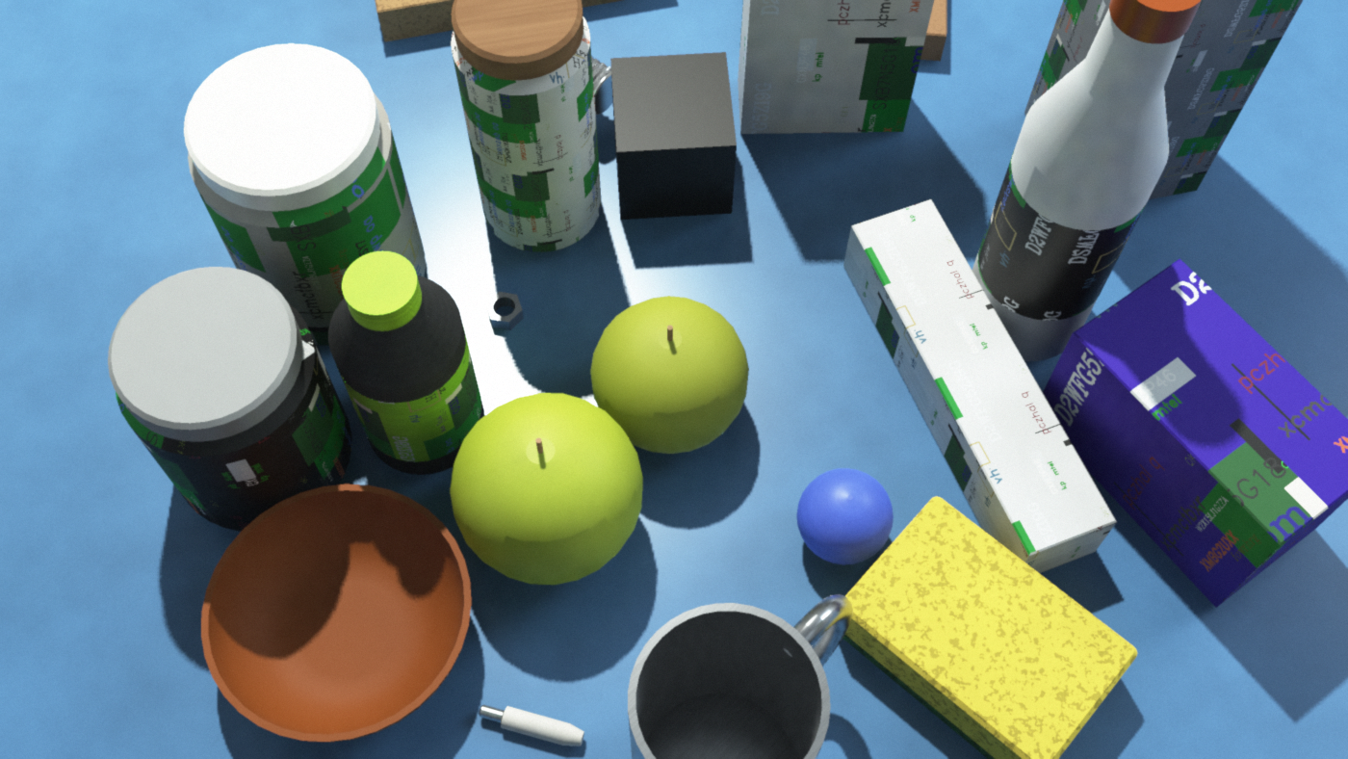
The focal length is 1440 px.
Query: For the log: distance between the bottle near (1081, 177) and the bowl near (336, 613)?
(A) 0.085m (B) 0.369m (C) 0.177m (D) 0.771m
Result: (B)
Query: From the camera, how far is the jar near (530, 117)?
(A) 1.081m (B) 0.632m
Result: (B)
Query: Estimate the distance from the camera to the mug near (736, 684).
(A) 0.609m (B) 0.400m (C) 0.928m
Result: (A)
Query: What's the length of the vector from the mug near (736, 684) to pixel (272, 313)?
(A) 0.247m (B) 0.976m (C) 1.940m (D) 0.491m
Result: (A)
Query: Tell me how far into the scene the bottle near (1081, 177) sits, measured from the camera.
(A) 0.297m (B) 0.579m (C) 1.131m (D) 0.152m
Result: (B)
Query: Could you estimate how far pixel (767, 213) is from the camera?
(A) 1.067m (B) 0.746m
Result: (B)
Query: How much farther into the scene does pixel (168, 36) lie than pixel (327, 648)?
(A) 0.166m (B) 0.640m (C) 1.255m (D) 0.326m
Result: (A)
